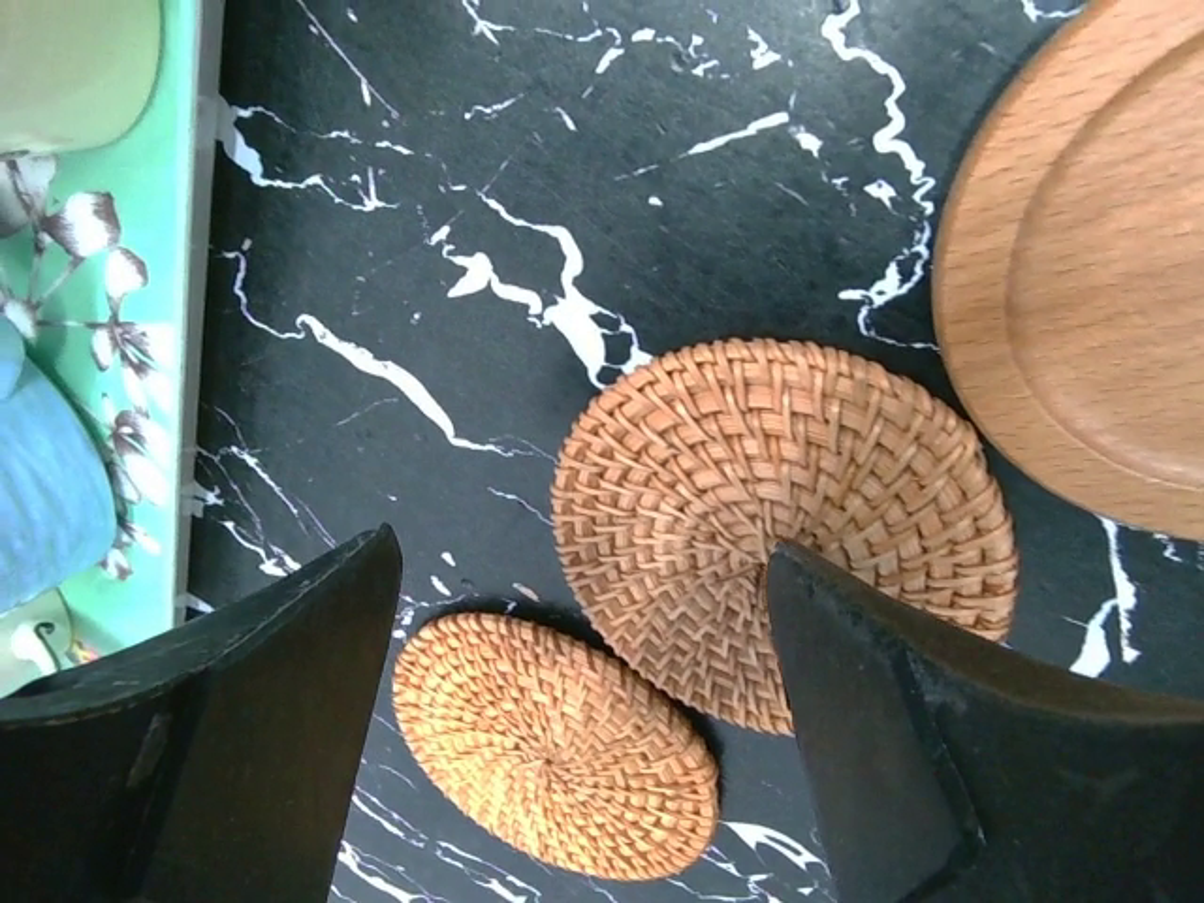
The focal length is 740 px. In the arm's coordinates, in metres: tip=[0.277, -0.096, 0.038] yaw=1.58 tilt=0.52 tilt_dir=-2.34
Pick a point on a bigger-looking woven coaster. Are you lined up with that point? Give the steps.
Bigger-looking woven coaster: at (781, 529)
Going straight down, the gripper lands at: (611, 504)
Offset right in the image ≈ 0.037 m
Offset up in the image ≈ 0.004 m
Image right, in the arm's axes = (cos(yaw), sin(yaw)) = (cos(1.58), sin(1.58)) = (-0.009, 1.000)
Image up, in the arm's axes = (-sin(yaw), cos(yaw)) = (-1.000, -0.009)
Move = offset right × image right + offset up × image up = 0.037 × (-0.009, 1.000) + 0.004 × (-1.000, -0.009) = (-0.004, 0.037) m
Goal = tip + move = (0.277, -0.096) + (-0.004, 0.037) = (0.273, -0.059) m
Distance to move = √((-0.004)² + 0.037²) = 0.037 m
Lined up (within 0.02 m)? 0.037 ≥ 0.02, so no
